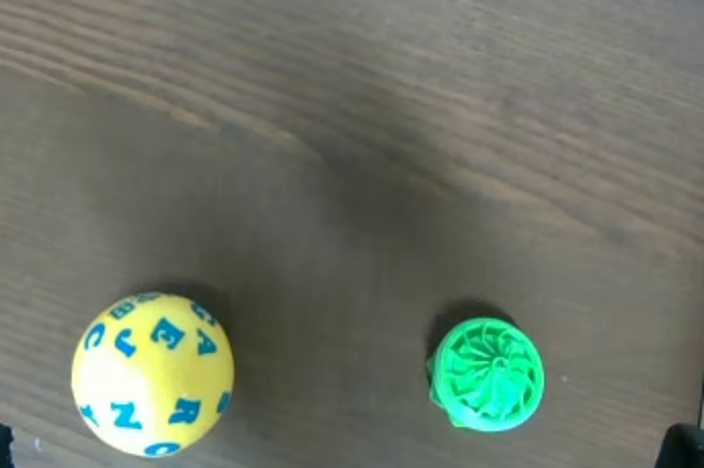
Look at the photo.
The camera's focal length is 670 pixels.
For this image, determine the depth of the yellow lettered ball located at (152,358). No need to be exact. Somewhere near 25cm.
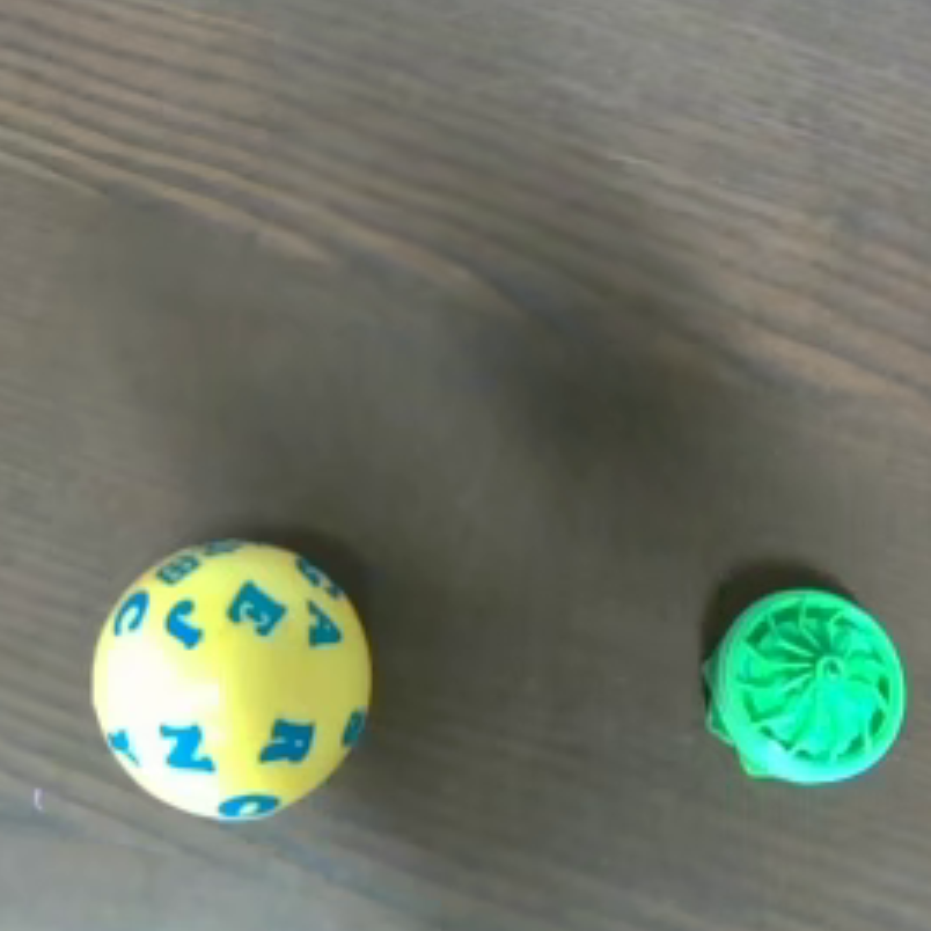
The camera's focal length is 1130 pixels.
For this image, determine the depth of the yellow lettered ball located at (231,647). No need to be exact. Somewhere near 25cm.
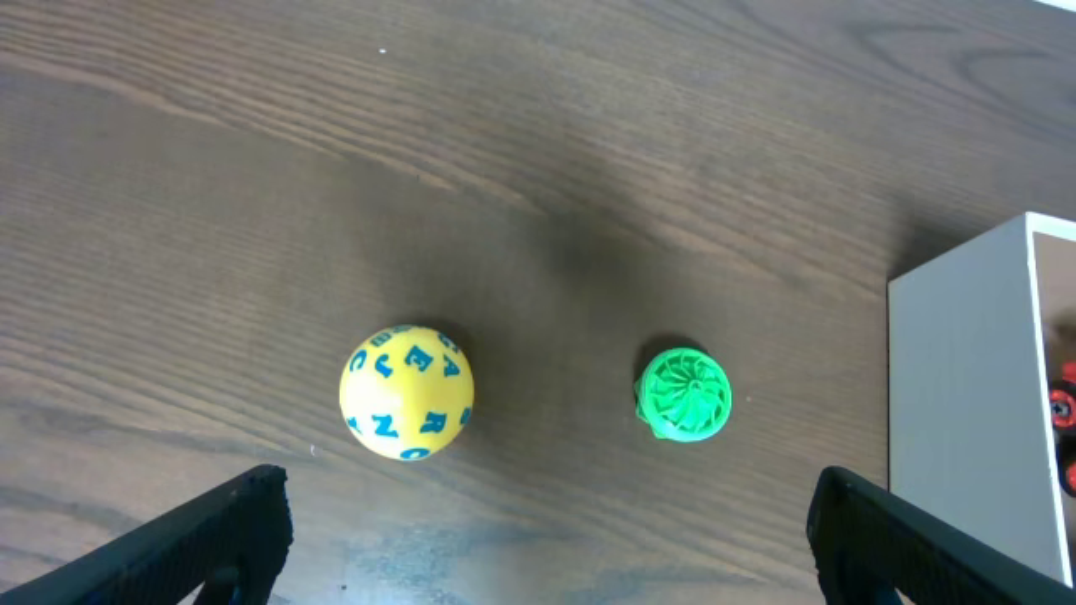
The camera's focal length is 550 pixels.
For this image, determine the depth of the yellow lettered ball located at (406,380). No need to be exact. Somewhere near 25cm.
